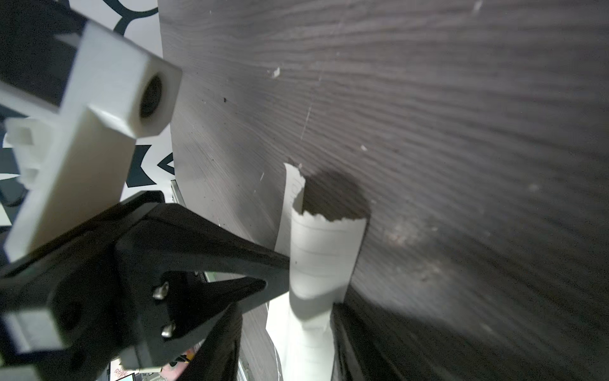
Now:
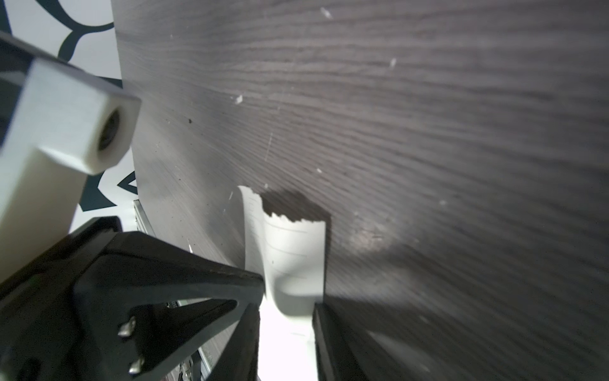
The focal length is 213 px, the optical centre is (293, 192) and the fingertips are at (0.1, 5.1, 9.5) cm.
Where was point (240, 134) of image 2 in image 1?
[275, 111]
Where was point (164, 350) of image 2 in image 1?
[194, 320]
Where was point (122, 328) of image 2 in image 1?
[156, 291]
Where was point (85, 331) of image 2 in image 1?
[123, 287]
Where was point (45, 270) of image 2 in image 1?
[96, 228]
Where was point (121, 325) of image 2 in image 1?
[155, 288]
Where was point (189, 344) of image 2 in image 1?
[218, 318]
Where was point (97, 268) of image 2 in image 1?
[137, 230]
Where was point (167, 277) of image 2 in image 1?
[199, 248]
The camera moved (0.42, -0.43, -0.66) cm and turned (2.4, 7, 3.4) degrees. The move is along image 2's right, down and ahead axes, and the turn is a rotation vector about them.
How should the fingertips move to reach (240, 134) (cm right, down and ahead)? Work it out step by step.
Same point in image 1: (275, 111)
Lens distortion: small
With the camera's turn undone = (275, 111) rotated by (-2.4, -7, -3.4) degrees = (244, 122)
Disparity in y = 122 - 134 = -12 px
Pixels from centre = 122 - 192 = -70 px
Depth = (focal length * move down - pixels from centre * move ahead) / disparity = (213 * (-0.43) - (-70) * (-0.66)) / (-12) = (-91.59 - 46.2) / (-12) = -137.79 / (-12) = 11.5 cm
Right of the camera ≈ -2.8 cm
Down from the camera ≈ -2.9 cm
From the fingertips = (right, down, depth) - fingertips = (-2.8, -2.9, 11.5) - (0.1, 5.1, 9.5) = (-2.9, -8.0, 2.0) cm
If I closed now, would that point be between the fingertips? no
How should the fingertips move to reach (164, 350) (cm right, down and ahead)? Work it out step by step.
Same point in image 1: (194, 320)
Lens distortion: small
With the camera's turn undone = (194, 320) rotated by (-2.4, -7, -3.4) degrees = (166, 349)
Disparity in x = 166 - 164 = 2 px, too small to triangulate
Estimated depth ≈ 11.4 cm
Right of the camera ≈ -6.9 cm
Down from the camera ≈ 7.9 cm
From the fingertips = (right, down, depth) - fingertips = (-6.9, 7.9, 11.4) - (0.1, 5.1, 9.5) = (-7.0, 2.8, 1.9) cm
If I closed now, would that point be between the fingertips? no
